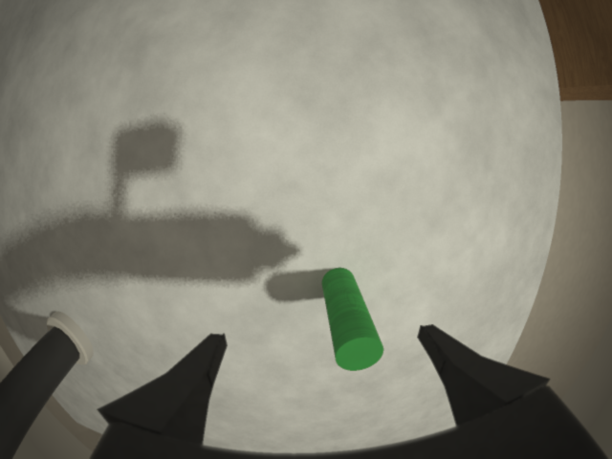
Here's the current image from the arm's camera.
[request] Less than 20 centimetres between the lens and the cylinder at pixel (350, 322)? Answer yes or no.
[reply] Yes
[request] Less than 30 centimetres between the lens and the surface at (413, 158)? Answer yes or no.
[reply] Yes
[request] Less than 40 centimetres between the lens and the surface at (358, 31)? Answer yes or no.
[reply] Yes
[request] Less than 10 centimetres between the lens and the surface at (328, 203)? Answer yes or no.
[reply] No
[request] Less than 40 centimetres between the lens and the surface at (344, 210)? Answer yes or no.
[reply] Yes
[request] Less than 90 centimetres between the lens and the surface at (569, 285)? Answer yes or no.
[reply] No
